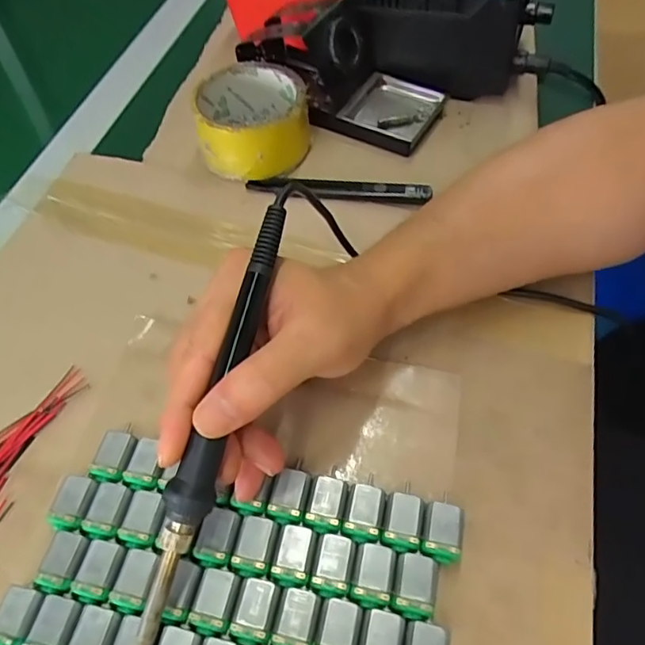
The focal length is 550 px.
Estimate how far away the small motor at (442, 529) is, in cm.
27.1
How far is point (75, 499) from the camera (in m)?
0.277
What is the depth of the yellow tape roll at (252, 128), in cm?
42.9
